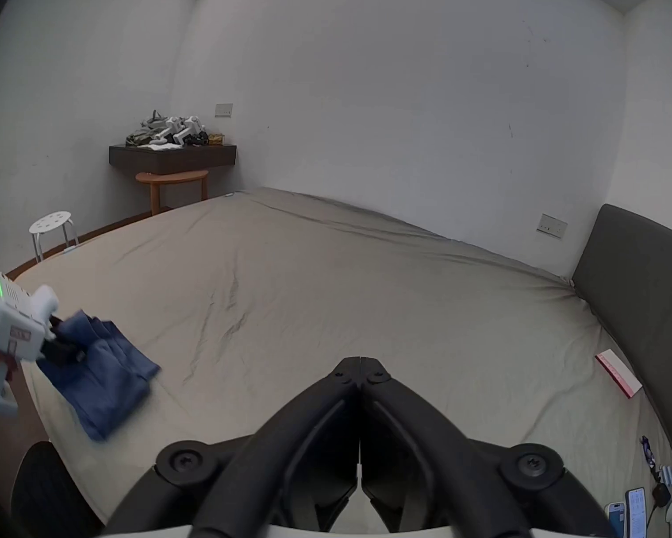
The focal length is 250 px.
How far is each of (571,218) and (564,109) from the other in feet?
1.96

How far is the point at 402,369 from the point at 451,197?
1014 millimetres

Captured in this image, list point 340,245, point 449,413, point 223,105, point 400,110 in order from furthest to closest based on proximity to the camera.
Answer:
point 223,105
point 400,110
point 340,245
point 449,413

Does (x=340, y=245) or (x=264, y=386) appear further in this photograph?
(x=340, y=245)

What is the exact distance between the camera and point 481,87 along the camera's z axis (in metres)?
0.87

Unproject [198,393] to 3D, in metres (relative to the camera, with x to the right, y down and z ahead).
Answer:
(-0.229, 0.205, 0.346)

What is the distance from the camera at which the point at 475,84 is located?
2.865 feet

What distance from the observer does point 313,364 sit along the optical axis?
0.45 m

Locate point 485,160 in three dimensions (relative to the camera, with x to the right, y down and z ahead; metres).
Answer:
(0.734, -0.538, 1.018)

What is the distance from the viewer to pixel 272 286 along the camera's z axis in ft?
2.11

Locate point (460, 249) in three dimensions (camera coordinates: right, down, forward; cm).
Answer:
(60.5, -9.1, 111.6)

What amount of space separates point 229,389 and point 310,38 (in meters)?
1.69

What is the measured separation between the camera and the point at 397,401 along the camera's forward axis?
0.07 meters

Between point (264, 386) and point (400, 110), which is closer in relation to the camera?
point (264, 386)

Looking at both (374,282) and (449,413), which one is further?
(374,282)

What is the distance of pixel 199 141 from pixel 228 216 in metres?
0.78

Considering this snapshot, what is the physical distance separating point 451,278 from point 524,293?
0.34m

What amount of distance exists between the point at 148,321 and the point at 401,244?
93.0 centimetres

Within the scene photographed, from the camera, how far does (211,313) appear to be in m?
0.51

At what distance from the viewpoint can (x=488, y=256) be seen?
1101 millimetres

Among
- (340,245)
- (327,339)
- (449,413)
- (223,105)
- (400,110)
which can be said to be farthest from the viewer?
(223,105)

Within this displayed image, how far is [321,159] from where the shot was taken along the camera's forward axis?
1347mm

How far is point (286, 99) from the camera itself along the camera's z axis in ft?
4.16
